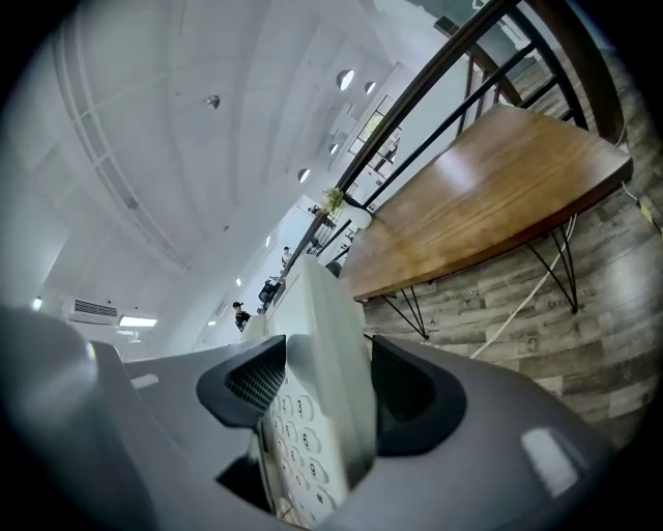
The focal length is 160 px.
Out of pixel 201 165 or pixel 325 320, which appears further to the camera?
pixel 201 165

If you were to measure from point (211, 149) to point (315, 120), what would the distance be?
11.576 ft

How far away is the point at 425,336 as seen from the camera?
920 mm

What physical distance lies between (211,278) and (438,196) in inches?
222.85

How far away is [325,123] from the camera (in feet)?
14.769

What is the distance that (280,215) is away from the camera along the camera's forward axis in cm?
544.6

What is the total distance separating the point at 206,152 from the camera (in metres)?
2.399

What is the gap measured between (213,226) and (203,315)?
2988mm

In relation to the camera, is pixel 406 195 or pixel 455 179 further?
pixel 406 195

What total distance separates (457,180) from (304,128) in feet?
18.804

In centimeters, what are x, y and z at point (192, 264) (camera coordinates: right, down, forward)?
(-398.5, 6.0, 370.3)

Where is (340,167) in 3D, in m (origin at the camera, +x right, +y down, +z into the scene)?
(0.442, -3.875, 5.788)

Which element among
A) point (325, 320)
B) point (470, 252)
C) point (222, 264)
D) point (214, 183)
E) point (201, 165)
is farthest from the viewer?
point (222, 264)

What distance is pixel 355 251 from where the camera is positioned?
0.871 m

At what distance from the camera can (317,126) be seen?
174.38 inches

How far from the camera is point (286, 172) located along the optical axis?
506.1 centimetres

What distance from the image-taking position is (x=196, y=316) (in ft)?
13.471
